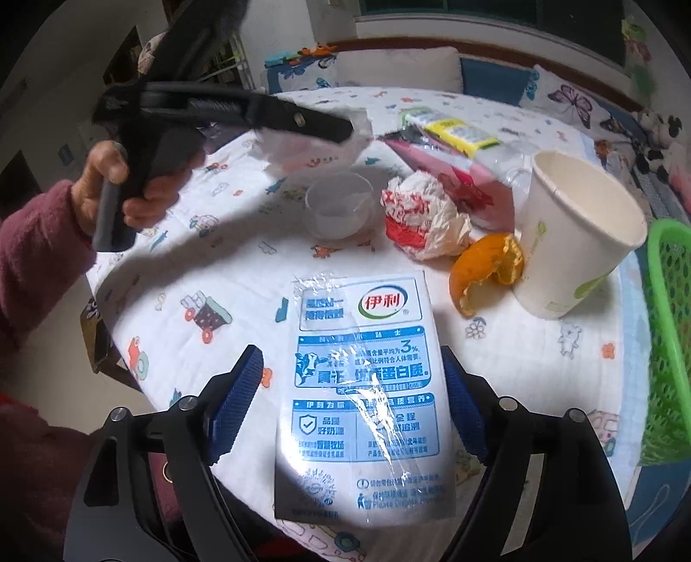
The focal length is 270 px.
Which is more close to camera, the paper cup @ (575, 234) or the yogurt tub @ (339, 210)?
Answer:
The paper cup.
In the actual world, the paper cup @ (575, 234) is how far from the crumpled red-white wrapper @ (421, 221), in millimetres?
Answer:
85mm.
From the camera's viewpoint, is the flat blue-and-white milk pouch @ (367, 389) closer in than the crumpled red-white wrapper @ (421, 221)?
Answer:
Yes.
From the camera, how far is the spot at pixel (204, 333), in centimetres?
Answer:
16.4cm.
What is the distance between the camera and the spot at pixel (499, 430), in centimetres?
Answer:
6.0cm.
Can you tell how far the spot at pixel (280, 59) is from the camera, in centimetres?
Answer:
122.6cm.
